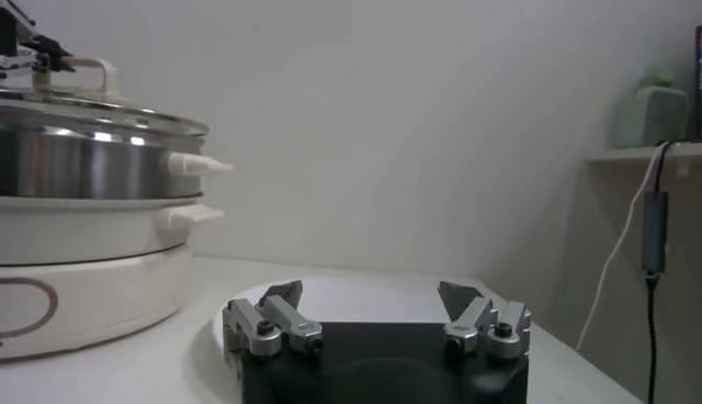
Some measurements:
Query: the depth at point x=110, y=327 (cm)? A rough figure will do. Format: JSON
Result: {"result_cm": 36}
Query: Camera distance of the cover at x=105, y=114 (cm)? A rough figure will do. Format: JSON
Result: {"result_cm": 34}
Query: What depth would a depth sensor at the camera report for point x=309, y=174 (cm)? A rough figure will do. Format: JSON
Result: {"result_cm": 74}
Query: What's the camera's distance to point x=317, y=22 (cm)? A rough figure will do. Format: JSON
Result: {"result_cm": 71}
